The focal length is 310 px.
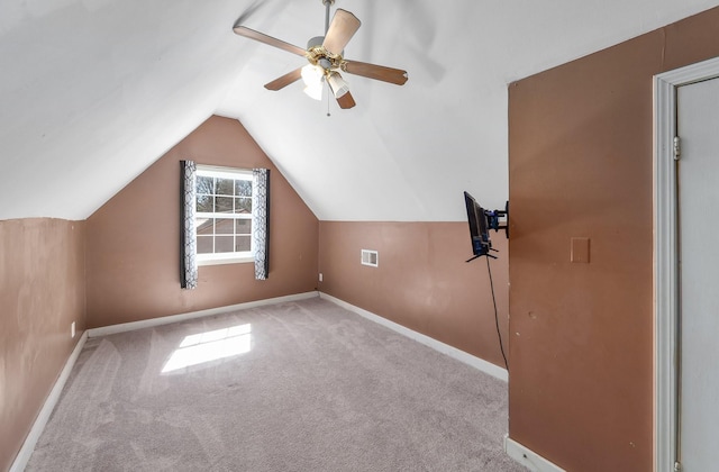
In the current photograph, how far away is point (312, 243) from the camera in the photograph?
5.23 metres

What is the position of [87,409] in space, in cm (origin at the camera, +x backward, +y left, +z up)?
(-215, 190, -121)

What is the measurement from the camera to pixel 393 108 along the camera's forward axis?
241 cm

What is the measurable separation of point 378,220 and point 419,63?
222cm

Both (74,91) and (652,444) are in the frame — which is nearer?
(74,91)

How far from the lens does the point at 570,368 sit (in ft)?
5.12

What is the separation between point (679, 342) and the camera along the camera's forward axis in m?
1.26

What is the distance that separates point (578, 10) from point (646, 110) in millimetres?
536

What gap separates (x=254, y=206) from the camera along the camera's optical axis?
4559mm

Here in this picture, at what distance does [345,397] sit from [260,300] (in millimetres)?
2729

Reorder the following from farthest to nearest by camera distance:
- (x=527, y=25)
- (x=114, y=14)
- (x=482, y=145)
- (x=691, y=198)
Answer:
(x=482, y=145), (x=527, y=25), (x=691, y=198), (x=114, y=14)

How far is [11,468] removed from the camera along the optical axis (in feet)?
5.07

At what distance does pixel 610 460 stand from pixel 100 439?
9.08 ft

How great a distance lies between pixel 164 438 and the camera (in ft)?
6.17

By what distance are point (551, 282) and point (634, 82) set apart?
97 centimetres

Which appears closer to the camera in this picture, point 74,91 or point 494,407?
point 74,91

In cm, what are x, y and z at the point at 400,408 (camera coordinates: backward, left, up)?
(-219, -29, -122)

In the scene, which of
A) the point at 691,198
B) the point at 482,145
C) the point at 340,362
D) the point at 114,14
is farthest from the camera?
the point at 340,362

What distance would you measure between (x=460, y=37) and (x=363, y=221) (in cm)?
273

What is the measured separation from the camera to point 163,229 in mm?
3922

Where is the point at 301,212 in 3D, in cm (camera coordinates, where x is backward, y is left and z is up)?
(-505, 95, 38)

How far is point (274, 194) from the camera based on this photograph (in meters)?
4.75

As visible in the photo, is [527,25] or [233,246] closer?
[527,25]
